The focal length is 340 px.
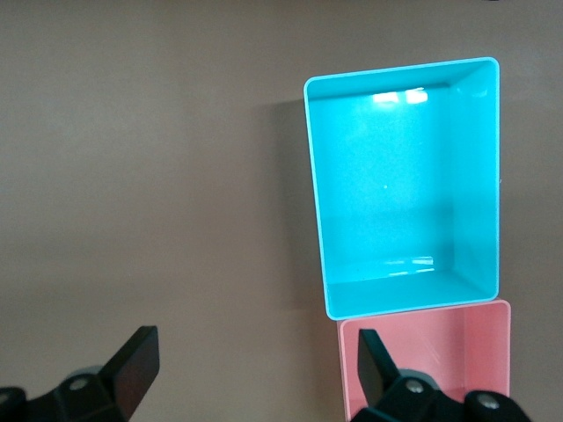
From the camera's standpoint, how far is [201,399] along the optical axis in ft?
1.951

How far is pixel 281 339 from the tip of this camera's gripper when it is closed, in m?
0.444

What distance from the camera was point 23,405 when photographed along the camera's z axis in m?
0.101

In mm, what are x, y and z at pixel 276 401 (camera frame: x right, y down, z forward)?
(-13, 335, 599)

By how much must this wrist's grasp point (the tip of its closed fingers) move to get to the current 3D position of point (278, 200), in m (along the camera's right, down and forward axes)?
(0.002, -0.079, 0.372)

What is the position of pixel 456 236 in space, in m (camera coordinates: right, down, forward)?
(0.280, 0.040, 0.547)

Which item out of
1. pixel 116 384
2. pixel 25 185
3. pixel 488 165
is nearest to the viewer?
pixel 116 384

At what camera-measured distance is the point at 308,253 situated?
55.3 centimetres

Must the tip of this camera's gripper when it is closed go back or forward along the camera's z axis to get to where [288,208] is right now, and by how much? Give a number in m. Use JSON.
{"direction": "forward", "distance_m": 0.375}

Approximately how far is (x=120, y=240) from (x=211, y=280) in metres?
0.158

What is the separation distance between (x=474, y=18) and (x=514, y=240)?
0.352 metres

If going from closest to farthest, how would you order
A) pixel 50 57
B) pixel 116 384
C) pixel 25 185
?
pixel 116 384 < pixel 50 57 < pixel 25 185

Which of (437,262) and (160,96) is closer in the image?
(160,96)

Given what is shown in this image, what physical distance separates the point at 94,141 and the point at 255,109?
0.249 meters

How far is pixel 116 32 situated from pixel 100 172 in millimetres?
205

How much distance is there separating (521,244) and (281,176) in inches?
16.28

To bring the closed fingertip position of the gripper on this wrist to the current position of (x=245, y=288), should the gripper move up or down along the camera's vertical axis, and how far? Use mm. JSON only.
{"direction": "down", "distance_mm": 66}

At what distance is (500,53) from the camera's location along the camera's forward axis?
19.89 inches

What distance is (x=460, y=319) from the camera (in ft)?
1.908

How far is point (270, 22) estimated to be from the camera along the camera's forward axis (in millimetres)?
489

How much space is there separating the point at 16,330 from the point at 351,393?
583 mm

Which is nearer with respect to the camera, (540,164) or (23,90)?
(23,90)

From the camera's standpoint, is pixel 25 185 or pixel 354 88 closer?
pixel 354 88

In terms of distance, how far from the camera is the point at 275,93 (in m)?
0.507

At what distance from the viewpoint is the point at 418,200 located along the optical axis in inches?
21.36

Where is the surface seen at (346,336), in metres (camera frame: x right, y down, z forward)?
(0.107, 0.212, 0.582)

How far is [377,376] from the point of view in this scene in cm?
11.7
